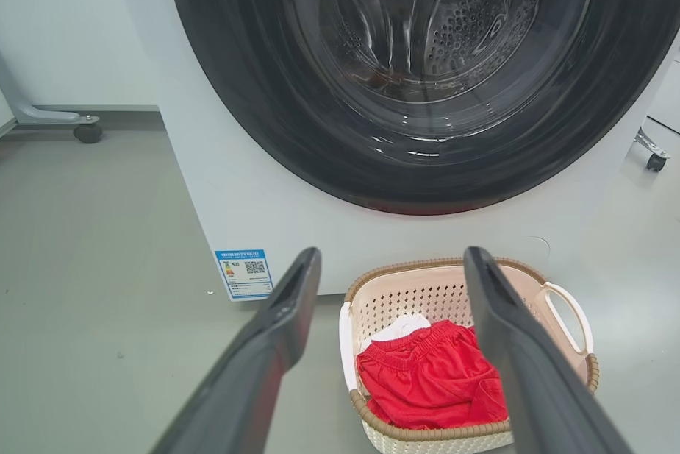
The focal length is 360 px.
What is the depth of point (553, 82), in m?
0.424
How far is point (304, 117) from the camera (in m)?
0.395
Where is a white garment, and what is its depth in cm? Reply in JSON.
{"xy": [412, 321], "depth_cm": 55.7}
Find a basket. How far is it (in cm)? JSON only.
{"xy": [419, 286], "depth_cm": 53.2}
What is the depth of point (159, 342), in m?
0.560
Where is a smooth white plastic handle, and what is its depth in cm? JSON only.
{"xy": [550, 286], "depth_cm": 49.3}
